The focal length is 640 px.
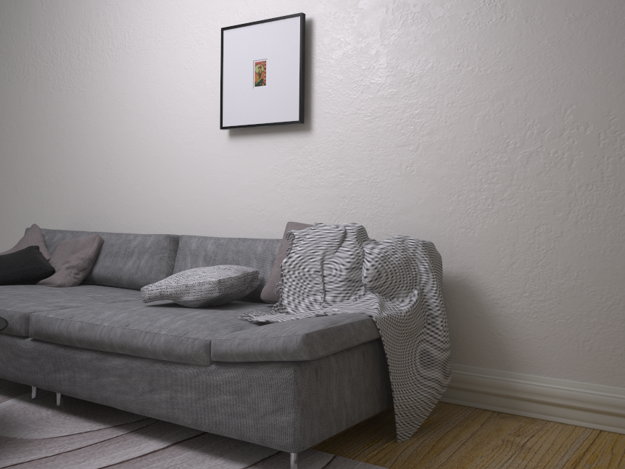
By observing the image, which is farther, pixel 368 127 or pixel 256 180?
pixel 256 180

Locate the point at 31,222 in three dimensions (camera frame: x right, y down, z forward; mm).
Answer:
(-2077, -93, 4919)

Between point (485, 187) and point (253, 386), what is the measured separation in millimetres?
1394

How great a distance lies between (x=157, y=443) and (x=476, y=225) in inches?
63.3

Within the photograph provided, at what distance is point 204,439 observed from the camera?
8.11 feet

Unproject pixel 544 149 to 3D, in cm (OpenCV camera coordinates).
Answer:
(99, -36, 269)

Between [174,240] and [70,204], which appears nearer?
[174,240]

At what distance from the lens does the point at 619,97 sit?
8.21 ft

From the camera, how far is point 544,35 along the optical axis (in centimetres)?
267

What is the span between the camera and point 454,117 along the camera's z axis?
2924 millimetres

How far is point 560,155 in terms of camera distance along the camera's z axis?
2.64 m

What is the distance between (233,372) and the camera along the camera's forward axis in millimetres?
2192

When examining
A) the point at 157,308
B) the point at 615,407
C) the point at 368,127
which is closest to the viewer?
the point at 615,407

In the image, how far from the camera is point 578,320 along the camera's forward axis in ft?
8.59

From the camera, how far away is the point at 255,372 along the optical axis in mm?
2136

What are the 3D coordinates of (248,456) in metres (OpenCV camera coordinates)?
(-0.22, 0.78, 2.30)

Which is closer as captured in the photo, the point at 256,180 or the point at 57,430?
the point at 57,430

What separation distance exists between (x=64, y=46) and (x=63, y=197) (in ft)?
3.49

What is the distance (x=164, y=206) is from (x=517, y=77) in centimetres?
231

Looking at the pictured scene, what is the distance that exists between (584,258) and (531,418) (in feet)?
2.39

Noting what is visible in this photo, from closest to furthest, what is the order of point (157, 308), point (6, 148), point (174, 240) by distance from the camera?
point (157, 308) → point (174, 240) → point (6, 148)

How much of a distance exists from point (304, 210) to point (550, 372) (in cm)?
149

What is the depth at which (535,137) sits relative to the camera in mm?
2704
